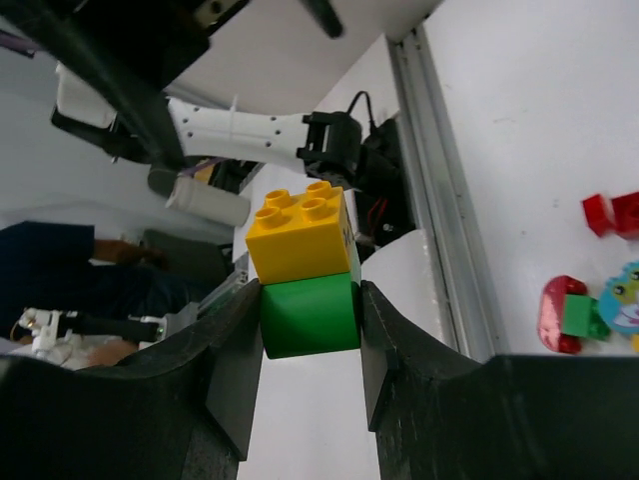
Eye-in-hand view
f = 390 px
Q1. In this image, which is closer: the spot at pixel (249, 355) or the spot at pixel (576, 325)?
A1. the spot at pixel (249, 355)

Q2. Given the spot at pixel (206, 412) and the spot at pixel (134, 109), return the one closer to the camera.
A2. the spot at pixel (206, 412)

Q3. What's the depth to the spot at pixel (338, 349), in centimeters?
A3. around 12.9 centimetres

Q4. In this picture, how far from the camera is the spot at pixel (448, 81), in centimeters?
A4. around 53.8 centimetres

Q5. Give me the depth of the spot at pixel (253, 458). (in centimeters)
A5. around 69.9 centimetres

